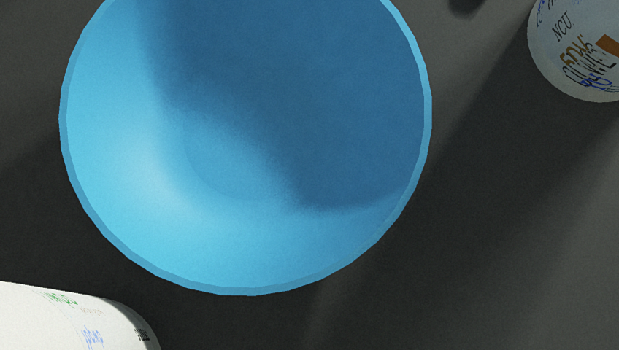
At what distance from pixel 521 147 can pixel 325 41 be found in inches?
3.90

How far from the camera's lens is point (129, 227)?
0.298m

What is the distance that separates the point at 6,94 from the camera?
1.118 ft

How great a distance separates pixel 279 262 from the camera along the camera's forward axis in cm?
30.2

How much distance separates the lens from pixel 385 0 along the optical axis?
0.307 meters

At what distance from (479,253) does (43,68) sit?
21.2 centimetres

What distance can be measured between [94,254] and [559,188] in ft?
0.672

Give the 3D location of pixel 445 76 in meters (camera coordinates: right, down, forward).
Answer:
(0.062, -0.045, 0.343)

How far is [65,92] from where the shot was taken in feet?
0.979

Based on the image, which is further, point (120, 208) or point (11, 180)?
point (11, 180)

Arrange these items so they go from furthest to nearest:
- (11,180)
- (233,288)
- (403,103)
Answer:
1. (11,180)
2. (403,103)
3. (233,288)

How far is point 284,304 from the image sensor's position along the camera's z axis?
322 mm

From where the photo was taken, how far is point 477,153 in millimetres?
336

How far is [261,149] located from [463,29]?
0.108 metres

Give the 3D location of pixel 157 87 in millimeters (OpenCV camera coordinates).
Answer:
(-67, -39, 332)

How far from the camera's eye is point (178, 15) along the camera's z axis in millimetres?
328

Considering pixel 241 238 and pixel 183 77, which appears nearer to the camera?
pixel 241 238

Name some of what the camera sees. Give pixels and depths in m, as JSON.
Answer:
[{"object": "bowl", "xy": [244, 135], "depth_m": 0.333}]
